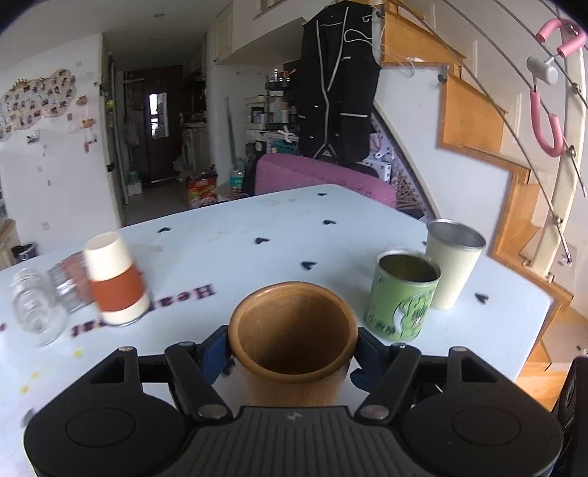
> Check which of the white table near column 257, row 228 and the green printed can near column 404, row 297 is farther from the camera. Tell me briefly.
The white table is further away.
> Calculate the distance from the cream metal tumbler near column 452, row 268 to the wooden cup near column 292, row 345. Tell me briefly.
The distance is about 8.7 inches.
> How far back from the lens is the cream metal tumbler near column 452, row 268? Tell me briefly.
It's 10.9 inches away.
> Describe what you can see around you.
You are over a white table with small dark printed marks, and a brown wooden cup is between your black gripper fingers. A green printed tin and a cream tumbler stand to the right, with clear glassware and a white and orange-brown cup to the left. Behind the table are a pink seat, a hanging black garment and a doorway into another room.
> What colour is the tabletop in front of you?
The tabletop is white.
> Is it the wooden cup near column 292, row 345 or pixel column 512, row 170 that's closer to the camera? Tell me briefly.
The wooden cup near column 292, row 345 sits closer.
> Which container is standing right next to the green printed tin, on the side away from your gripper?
The cream metal tumbler
